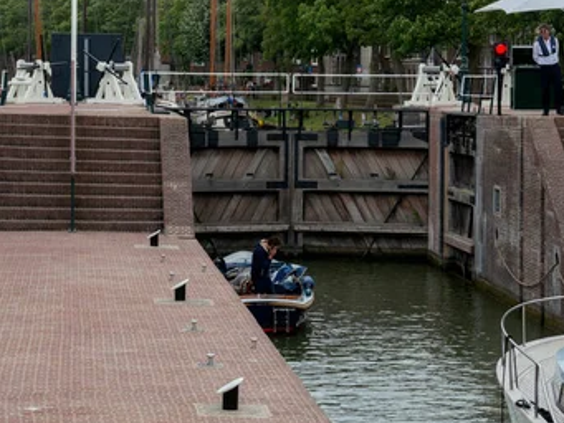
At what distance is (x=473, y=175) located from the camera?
3197 centimetres

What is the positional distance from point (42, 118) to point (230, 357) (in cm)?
1441

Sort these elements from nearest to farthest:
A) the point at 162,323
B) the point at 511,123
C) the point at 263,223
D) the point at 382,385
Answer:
the point at 162,323
the point at 382,385
the point at 511,123
the point at 263,223

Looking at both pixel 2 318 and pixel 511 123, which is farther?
pixel 511 123

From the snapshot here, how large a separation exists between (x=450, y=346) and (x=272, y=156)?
459 inches

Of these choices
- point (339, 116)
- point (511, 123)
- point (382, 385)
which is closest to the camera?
point (382, 385)

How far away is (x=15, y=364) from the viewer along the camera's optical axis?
15192mm

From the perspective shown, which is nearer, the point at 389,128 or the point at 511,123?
the point at 511,123

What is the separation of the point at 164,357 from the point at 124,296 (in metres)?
3.70

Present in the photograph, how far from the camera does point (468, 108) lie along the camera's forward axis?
34.5 m

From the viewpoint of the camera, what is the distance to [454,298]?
30.1 m

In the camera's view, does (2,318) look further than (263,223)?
No

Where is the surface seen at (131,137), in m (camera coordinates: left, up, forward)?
(2.78, 1.36, 29.12)

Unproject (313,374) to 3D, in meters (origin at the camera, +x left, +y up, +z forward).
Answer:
(-0.46, -2.35, 22.75)

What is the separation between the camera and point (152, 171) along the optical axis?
92.0ft

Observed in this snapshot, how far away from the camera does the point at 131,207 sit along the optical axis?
1052 inches

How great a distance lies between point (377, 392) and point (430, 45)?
46.5 metres

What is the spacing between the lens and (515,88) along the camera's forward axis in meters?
32.4

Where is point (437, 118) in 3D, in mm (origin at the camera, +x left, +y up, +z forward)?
(-3459, 2079, 34835)

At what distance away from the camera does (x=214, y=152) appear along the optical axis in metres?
35.4

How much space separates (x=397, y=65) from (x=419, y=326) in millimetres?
52231

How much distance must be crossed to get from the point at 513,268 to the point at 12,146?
9.22m

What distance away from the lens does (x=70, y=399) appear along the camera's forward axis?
1377 cm
